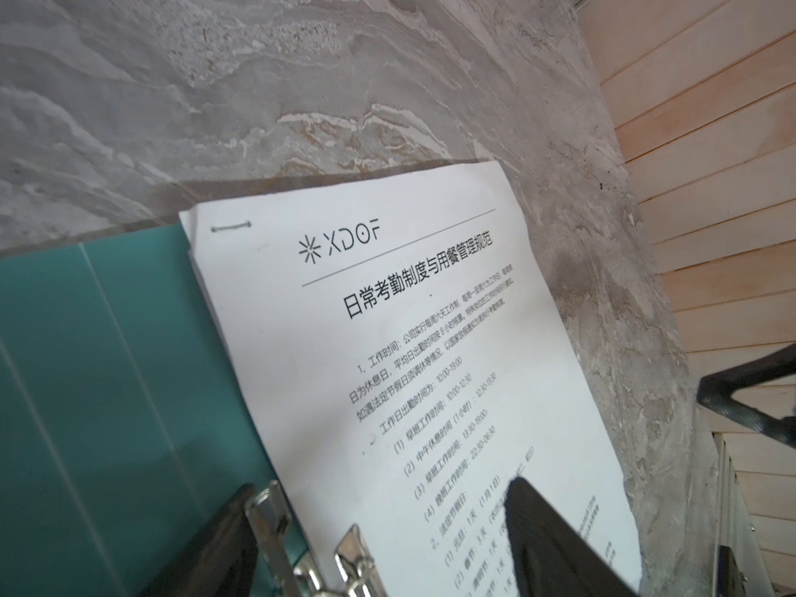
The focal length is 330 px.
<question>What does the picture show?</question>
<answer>A stapled stack of white paper printed in Chinese under an XDOF logo lies partly on a teal mat with pale lines, on a grey marbled surface, with dark gripper parts at the edges.</answer>
<question>Based on the wrist camera, what up or down move of the end effector aligns it with the point at (43, 387) (millimetres)? Count down as positive.</question>
<answer>-38</answer>
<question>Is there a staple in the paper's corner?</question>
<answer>Yes, at the top left.</answer>
<question>does the gripper need to shift left to line up with the point at (43, 387)
Write 1 for yes and 0 for no.</question>
<answer>1</answer>
<question>camera to the point at (43, 387) distance pls
[millimetres]</question>
<answer>77</answer>
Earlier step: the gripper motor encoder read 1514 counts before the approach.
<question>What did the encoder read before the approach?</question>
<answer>The encoder read 1514 counts.</answer>
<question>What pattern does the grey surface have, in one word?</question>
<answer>Marbled</answer>
